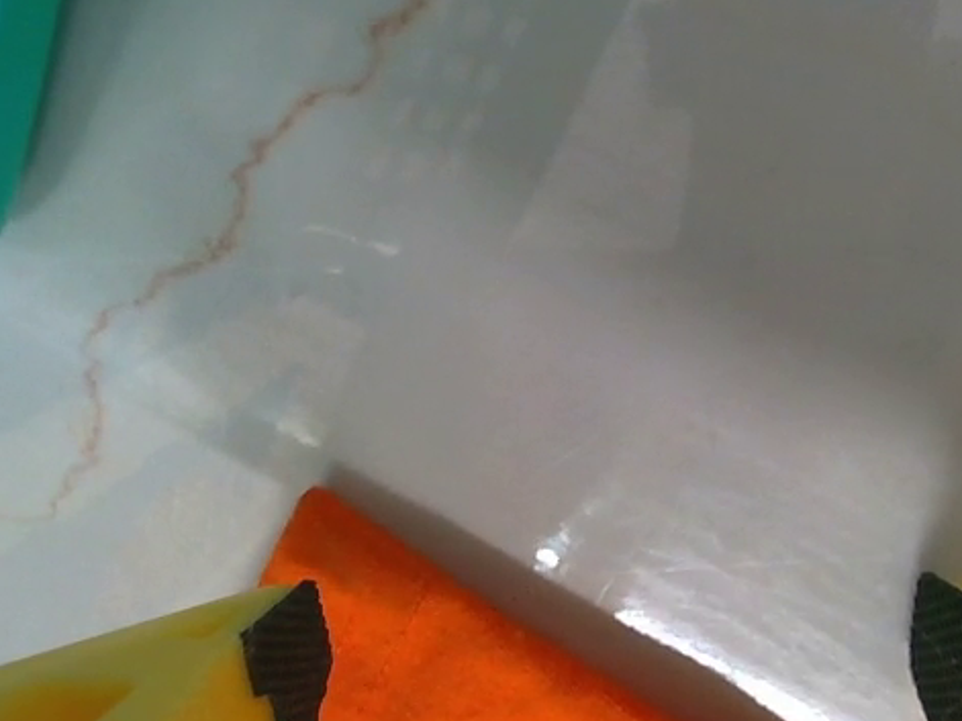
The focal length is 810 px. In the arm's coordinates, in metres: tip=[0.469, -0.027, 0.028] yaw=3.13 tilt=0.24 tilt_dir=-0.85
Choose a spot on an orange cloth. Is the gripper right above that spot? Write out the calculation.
Orange cloth: pixel (458, 713)
Going straight down, the gripper lands at: (622, 593)
Offset right in the image ≈ -0.023 m
Offset up in the image ≈ -0.021 m
Image right, in the arm's axes = (cos(yaw), sin(yaw)) = (cos(3.13), sin(3.13)) = (-1.000, 0.012)
Image up, in the arm's axes = (-sin(yaw), cos(yaw)) = (-0.012, -1.000)
Move = offset right × image right + offset up × image up = -0.023 × (-1.000, 0.012) + (-0.021) × (-0.012, -1.000) = (0.023, 0.021) m
Target = tip + move = (0.469, -0.027) + (0.023, 0.021) = (0.492, -0.006) m
Length of the move = √(0.023² + 0.021²) = 0.031 m
Lined up (within 0.02 m)? 0.031 ≥ 0.02, so no
